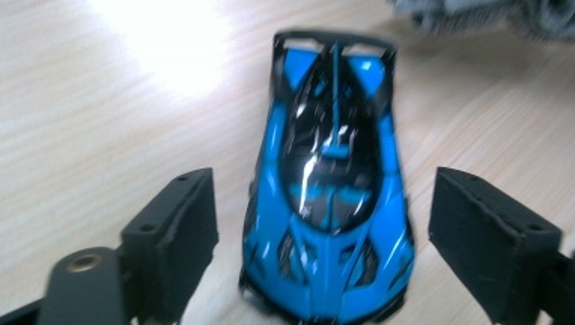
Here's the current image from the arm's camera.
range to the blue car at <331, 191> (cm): 12.9
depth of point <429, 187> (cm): 16.6
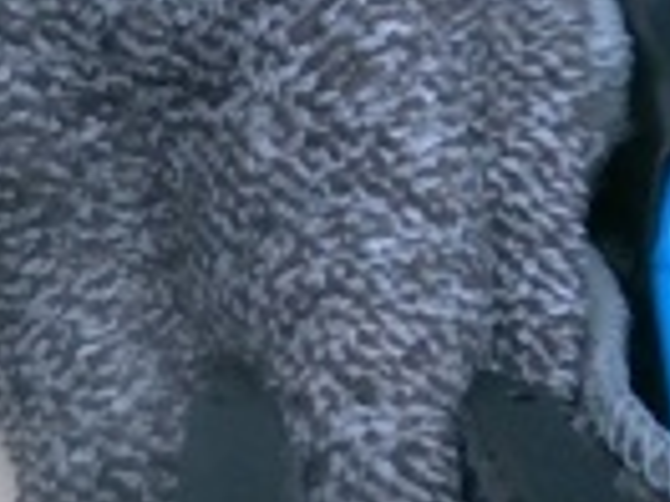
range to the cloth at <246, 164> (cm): 8.7
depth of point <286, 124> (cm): 8.7
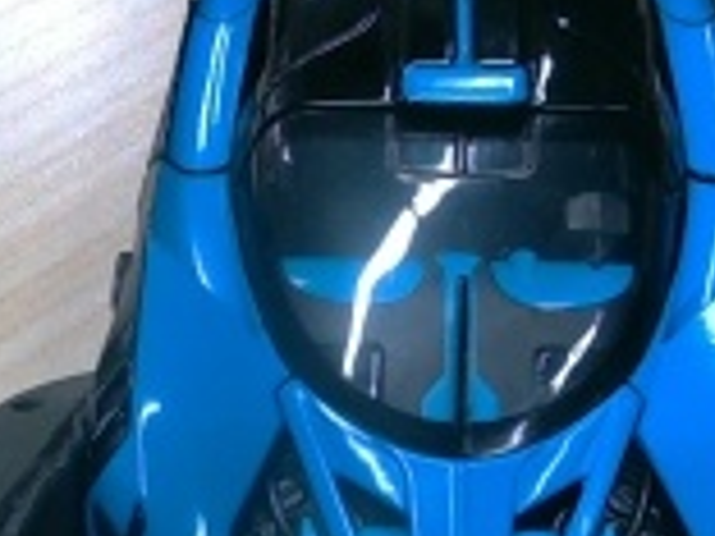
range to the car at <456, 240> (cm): 8.2
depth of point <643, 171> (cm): 8.6
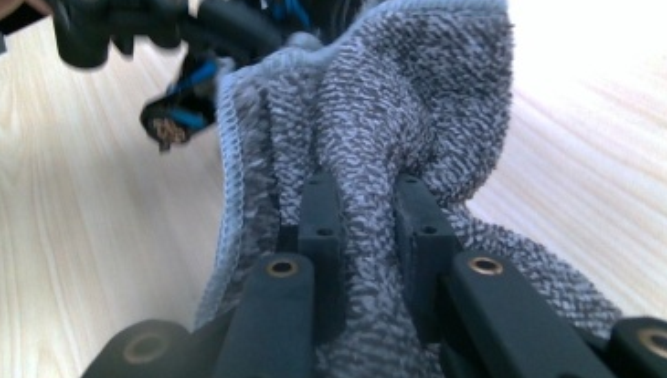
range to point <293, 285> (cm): 6.4
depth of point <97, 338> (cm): 20.1
